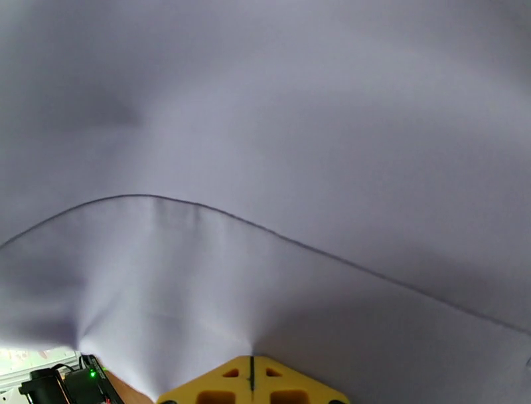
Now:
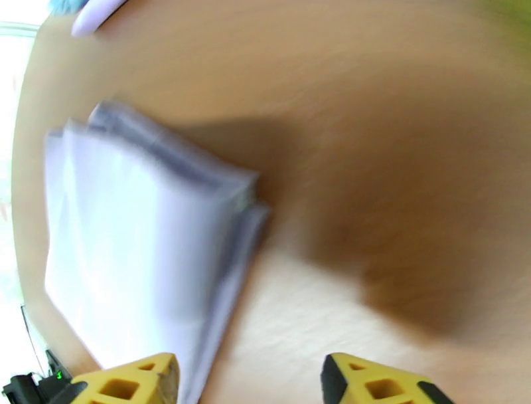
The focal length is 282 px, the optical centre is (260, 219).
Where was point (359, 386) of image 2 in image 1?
on the gripper
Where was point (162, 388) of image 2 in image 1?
on the gripper
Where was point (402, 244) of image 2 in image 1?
out of view
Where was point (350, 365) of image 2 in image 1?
on the gripper
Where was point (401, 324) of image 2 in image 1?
out of view
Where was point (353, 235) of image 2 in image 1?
out of view
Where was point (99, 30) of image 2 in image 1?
out of view
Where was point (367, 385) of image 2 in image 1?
on the gripper
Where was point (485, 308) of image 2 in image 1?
out of view
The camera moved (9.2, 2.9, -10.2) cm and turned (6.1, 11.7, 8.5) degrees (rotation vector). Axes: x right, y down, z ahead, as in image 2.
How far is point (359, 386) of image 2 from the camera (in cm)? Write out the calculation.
Same point in image 1: it moves with the camera, so can't triangulate
Depth by eye ≈ 6.6 cm
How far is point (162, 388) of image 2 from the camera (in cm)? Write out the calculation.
Same point in image 1: it moves with the camera, so can't triangulate
Depth by eye ≈ 6.6 cm
